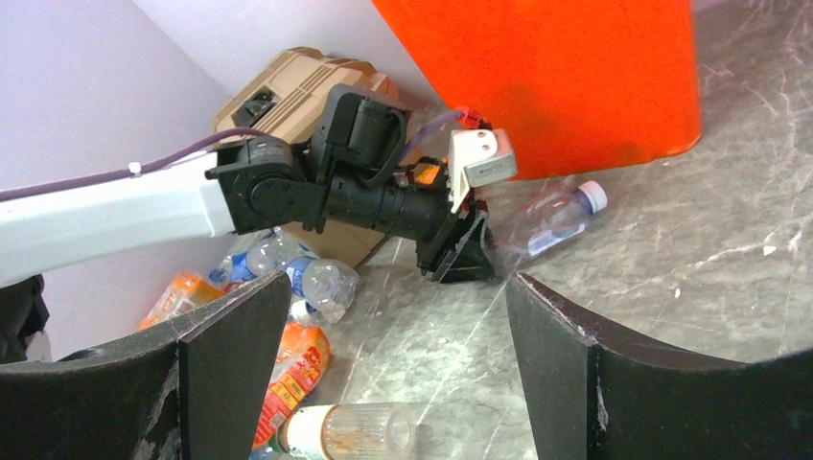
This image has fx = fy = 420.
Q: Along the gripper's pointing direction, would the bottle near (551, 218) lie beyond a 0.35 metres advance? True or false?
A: false
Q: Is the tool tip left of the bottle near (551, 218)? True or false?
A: true
